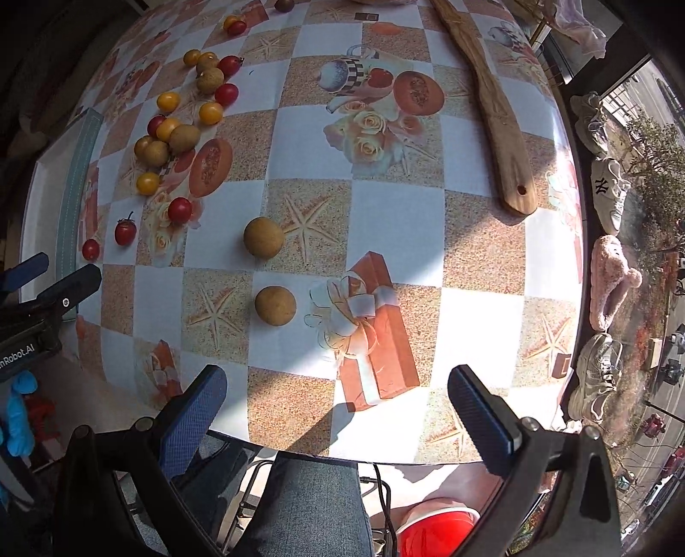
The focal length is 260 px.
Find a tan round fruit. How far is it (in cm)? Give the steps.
Location: (274, 302)
Opposite edges: (261, 290), (290, 320)
Apparent span = sqrt((290 - 261)^2 + (320 - 290)^2) = 42 px
Actual span ≈ 2.5 cm
Distance from the camera = focal length * actual span / apparent span = 260 * 2.5 / 42 = 15.5 cm
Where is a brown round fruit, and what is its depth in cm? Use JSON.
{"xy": [184, 138], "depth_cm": 16.0}
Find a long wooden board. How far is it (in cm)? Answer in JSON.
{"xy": [510, 157], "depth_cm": 14.0}
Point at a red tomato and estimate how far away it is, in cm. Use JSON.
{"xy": [227, 93], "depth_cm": 15.8}
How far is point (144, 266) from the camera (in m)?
0.19
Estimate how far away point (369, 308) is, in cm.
16.5
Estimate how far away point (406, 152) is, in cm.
16.0
